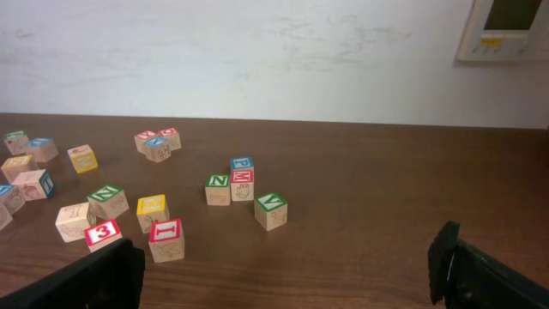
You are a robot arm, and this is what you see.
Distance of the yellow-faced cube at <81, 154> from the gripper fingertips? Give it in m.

Around 0.448 meters

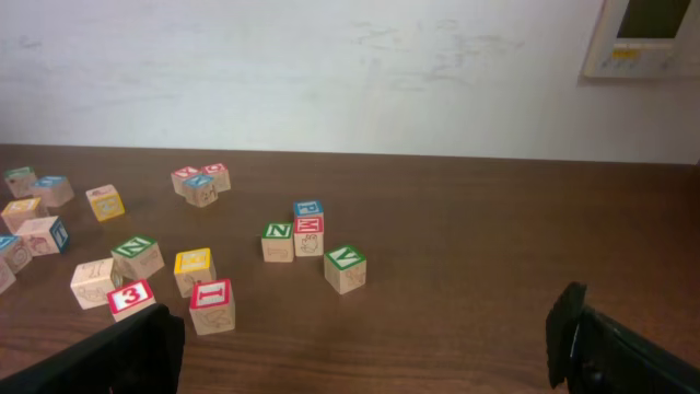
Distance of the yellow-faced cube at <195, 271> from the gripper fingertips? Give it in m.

Around 0.263 meters

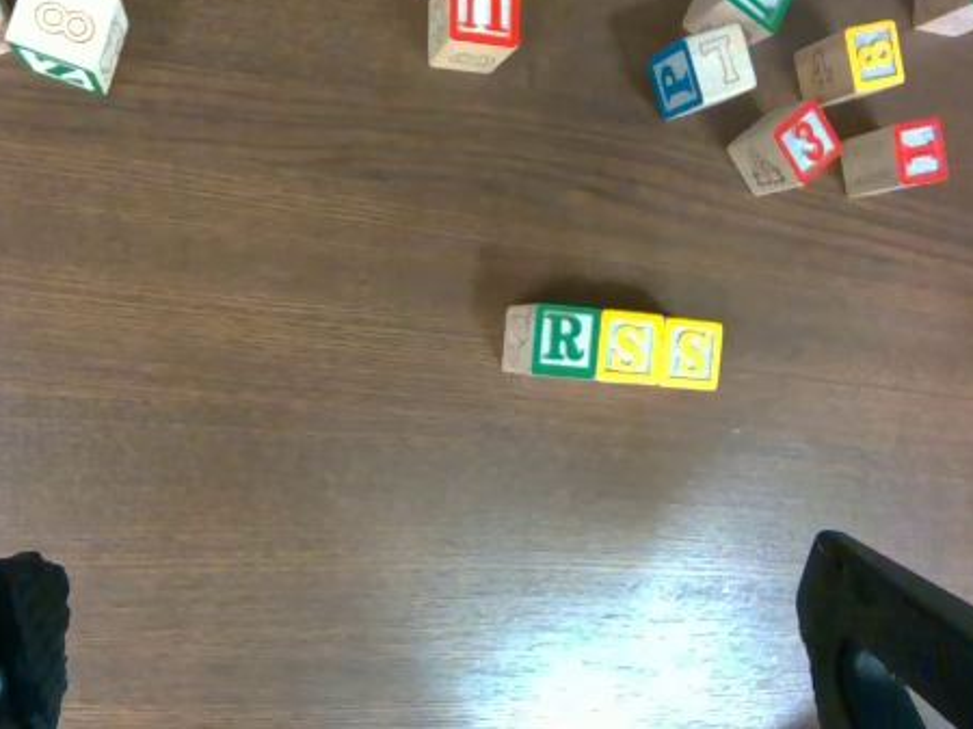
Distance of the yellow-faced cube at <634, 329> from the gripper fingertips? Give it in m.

Around 0.229 meters

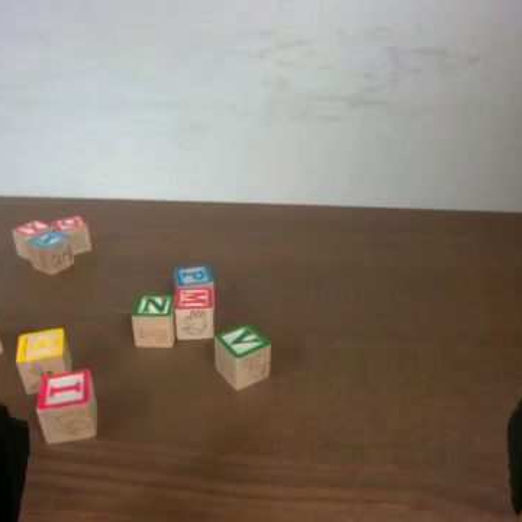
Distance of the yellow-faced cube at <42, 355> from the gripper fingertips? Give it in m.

Around 0.263 meters

